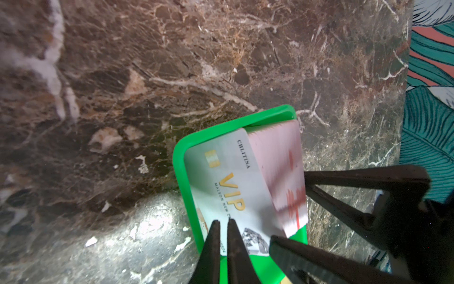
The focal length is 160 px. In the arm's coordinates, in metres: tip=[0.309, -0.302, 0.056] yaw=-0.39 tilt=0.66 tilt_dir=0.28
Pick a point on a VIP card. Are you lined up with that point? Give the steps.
VIP card: at (233, 177)
Spot straight below the gripper: (194, 201)
Error right in the picture ≈ 0.008 m
Error up in the picture ≈ 0.029 m
Picture right, in the arm's axes = (cos(yaw), sin(yaw)) = (cos(-0.39), sin(-0.39)) = (0.925, -0.380)
Picture up, in the arm's axes = (-sin(yaw), cos(yaw)) = (0.380, 0.925)
Move = error right × picture right + error up × picture up = 0.008 × (0.925, -0.380) + 0.029 × (0.380, 0.925) = (0.018, 0.024) m
Goal = tip + move = (0.309, -0.302) + (0.018, 0.024) = (0.327, -0.278) m
Length of the move = √(0.018² + 0.024²) = 0.030 m
Lined up (within 0.02 m)? 0.030 ≥ 0.02, so no
